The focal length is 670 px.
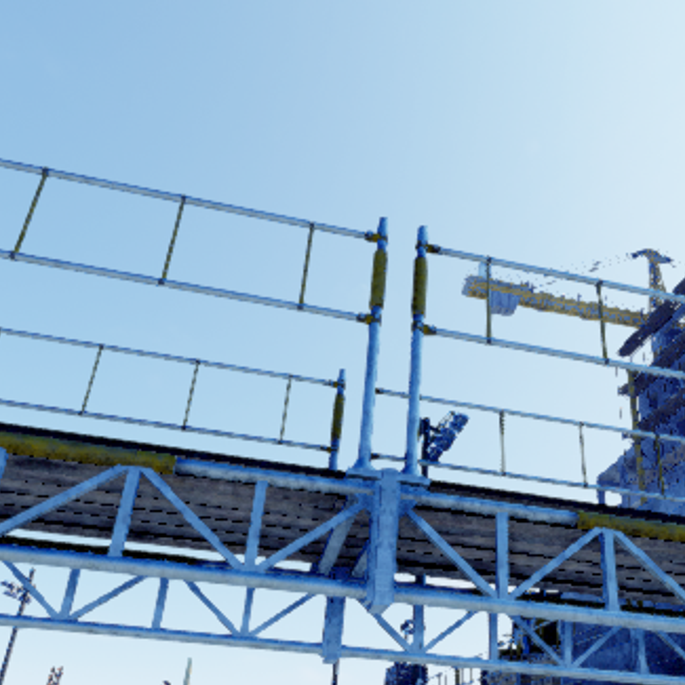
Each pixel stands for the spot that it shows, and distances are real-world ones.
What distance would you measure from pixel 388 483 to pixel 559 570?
1.68m

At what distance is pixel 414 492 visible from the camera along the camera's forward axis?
275 centimetres

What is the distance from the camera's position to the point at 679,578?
3651 mm

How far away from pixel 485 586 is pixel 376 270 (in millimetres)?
1598

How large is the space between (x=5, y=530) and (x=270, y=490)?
1047 mm

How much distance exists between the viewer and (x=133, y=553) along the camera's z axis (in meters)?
3.85

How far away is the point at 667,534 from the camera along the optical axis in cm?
280

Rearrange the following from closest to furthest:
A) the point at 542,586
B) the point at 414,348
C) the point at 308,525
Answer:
the point at 414,348 → the point at 308,525 → the point at 542,586

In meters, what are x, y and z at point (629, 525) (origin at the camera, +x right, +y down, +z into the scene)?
(1.27, 0.82, 2.79)

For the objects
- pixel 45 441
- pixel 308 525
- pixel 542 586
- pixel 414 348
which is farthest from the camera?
pixel 542 586

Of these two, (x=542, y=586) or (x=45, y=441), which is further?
(x=542, y=586)

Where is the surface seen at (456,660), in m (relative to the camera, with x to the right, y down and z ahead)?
(0.68, 1.91, 3.73)

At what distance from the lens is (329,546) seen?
3475 millimetres

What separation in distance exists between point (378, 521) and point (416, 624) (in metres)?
1.58

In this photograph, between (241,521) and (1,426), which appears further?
(241,521)

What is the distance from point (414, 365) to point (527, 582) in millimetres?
1096

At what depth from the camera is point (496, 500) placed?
2947 mm

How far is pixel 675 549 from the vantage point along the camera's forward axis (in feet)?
10.4

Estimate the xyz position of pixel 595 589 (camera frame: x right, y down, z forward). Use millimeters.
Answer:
(1589, 1551, 3909)

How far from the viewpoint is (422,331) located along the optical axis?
3.24 meters

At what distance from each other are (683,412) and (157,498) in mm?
51056

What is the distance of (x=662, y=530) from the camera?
2.80m
